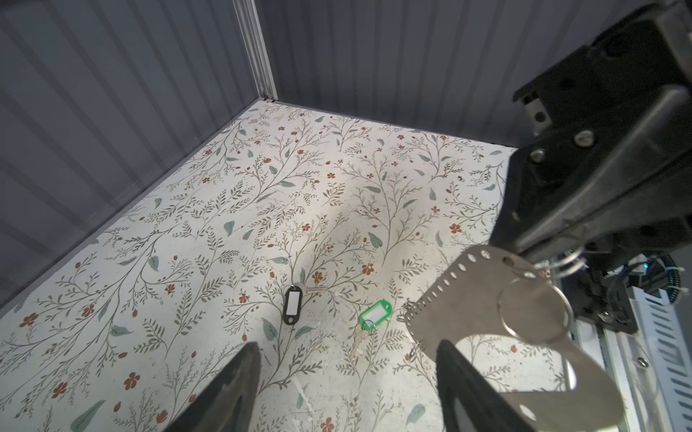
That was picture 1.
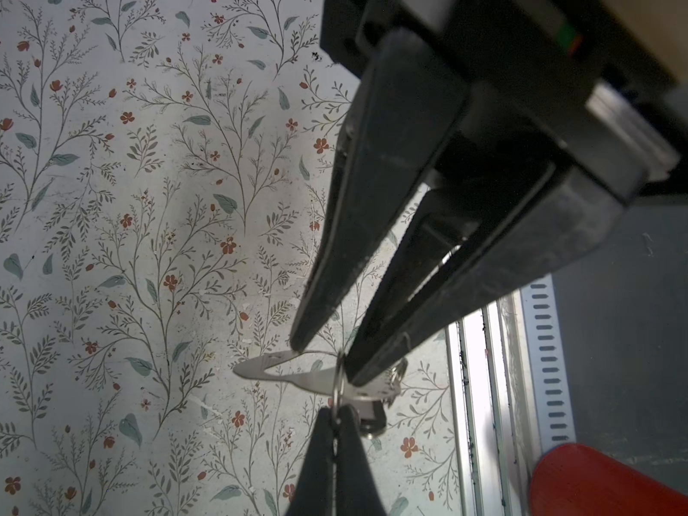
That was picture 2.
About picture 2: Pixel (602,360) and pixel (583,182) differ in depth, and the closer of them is pixel (583,182).
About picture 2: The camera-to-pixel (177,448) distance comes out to 30.1 centimeters.
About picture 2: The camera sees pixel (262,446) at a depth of 30.6 centimeters.
